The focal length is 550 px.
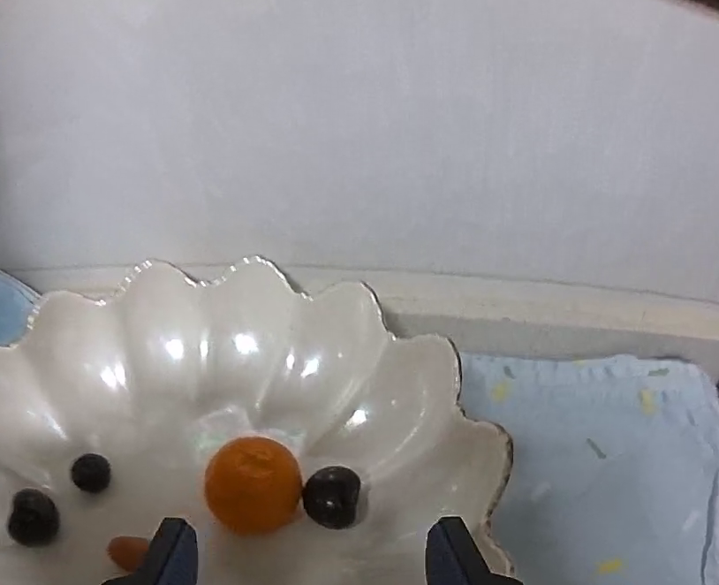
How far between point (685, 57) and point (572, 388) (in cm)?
21.0

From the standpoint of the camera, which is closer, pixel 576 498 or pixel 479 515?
pixel 479 515

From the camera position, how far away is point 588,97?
26.2 cm

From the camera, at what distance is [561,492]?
0.852ft

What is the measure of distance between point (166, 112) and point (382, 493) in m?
0.226

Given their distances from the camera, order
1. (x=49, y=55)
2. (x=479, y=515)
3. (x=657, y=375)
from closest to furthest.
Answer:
1. (x=479, y=515)
2. (x=49, y=55)
3. (x=657, y=375)

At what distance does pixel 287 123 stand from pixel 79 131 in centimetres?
12.1

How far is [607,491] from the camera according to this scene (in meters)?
0.259

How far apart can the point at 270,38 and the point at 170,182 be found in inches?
4.00

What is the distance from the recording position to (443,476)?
0.221 metres

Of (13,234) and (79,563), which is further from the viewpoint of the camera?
(13,234)

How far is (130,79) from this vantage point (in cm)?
25.9

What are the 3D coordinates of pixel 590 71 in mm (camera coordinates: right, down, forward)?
(122, -120, 253)

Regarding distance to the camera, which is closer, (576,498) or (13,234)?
(576,498)

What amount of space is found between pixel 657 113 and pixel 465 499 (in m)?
0.231

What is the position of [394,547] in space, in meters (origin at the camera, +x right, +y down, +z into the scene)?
(0.016, 0.108, 0.215)

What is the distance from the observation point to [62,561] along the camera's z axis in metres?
0.208

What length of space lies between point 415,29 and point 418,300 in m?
0.160

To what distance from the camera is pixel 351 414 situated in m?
0.275

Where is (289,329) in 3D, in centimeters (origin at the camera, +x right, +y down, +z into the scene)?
(-3.9, 2.0, 30.1)

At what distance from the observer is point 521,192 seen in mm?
297

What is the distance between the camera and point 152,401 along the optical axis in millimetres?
293

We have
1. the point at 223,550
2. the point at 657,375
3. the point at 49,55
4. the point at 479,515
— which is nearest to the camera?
the point at 479,515
